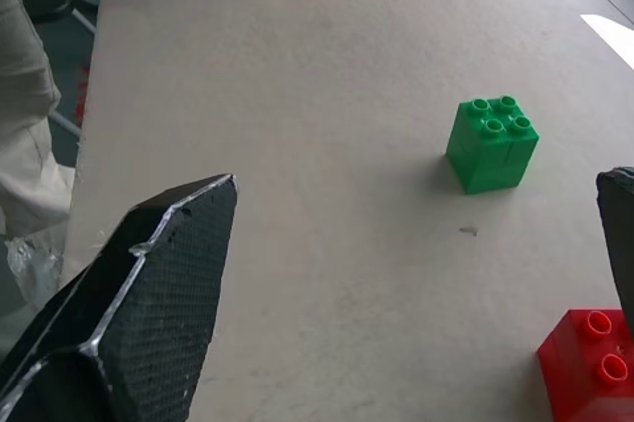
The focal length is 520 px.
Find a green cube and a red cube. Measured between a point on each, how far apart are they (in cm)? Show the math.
Green cube: at (493, 143), depth ≈ 24.0 cm
Red cube: at (596, 376), depth ≈ 16.8 cm
Gap across the image ≈ 7.7 cm
Depth gap = 24.0 - 16.8 = 7.2 cm
Distance = sqrt(gap across the image^2 + depth gap^2) = sqrt(7.7^2 + 7.2^2) = 10.5 cm
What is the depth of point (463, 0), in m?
0.390
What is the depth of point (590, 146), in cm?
29.2
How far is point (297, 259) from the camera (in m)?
0.226
